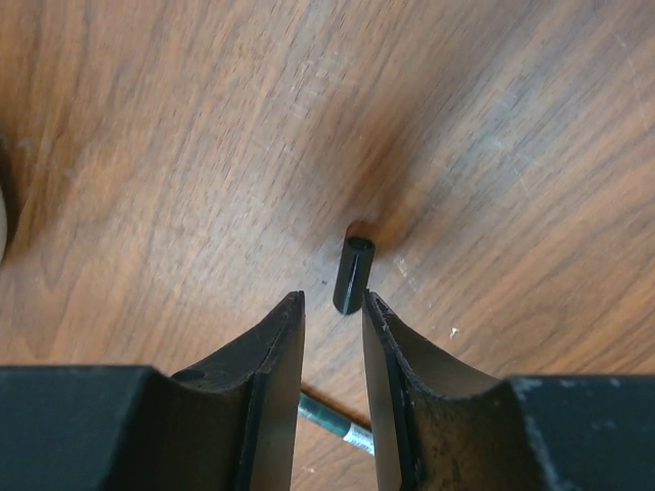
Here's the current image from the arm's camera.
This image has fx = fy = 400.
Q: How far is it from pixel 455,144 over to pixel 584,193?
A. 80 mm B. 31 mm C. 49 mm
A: C. 49 mm
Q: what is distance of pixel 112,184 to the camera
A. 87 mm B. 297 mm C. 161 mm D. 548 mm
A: C. 161 mm
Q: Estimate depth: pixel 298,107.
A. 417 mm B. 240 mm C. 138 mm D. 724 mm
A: C. 138 mm
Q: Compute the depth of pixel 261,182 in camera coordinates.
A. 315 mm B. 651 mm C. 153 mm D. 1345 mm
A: C. 153 mm
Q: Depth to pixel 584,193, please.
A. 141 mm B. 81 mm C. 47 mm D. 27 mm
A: A. 141 mm
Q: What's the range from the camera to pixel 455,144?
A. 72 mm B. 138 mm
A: B. 138 mm
